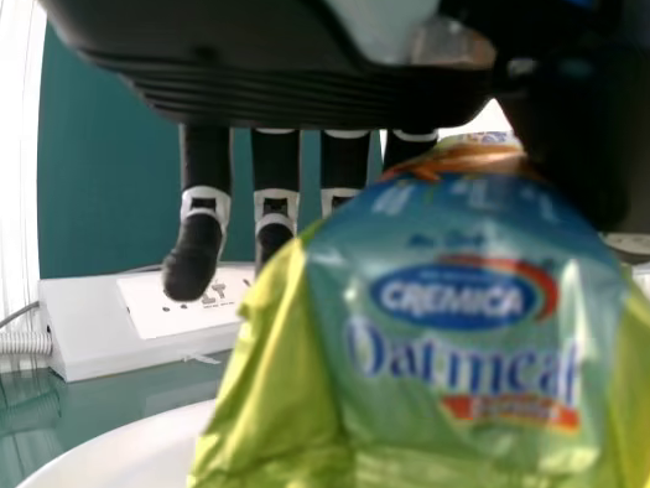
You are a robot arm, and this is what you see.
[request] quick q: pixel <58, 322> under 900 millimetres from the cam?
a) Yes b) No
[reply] a
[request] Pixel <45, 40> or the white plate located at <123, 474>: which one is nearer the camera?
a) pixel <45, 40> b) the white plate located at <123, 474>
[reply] b
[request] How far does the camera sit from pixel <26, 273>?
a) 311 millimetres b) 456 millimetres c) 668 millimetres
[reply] b
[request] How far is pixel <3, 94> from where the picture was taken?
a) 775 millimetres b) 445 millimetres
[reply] b
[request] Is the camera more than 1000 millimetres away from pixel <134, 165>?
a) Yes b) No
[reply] b
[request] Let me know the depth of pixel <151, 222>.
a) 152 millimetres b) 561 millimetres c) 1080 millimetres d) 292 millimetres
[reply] b
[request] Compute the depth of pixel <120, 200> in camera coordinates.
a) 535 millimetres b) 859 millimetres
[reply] a
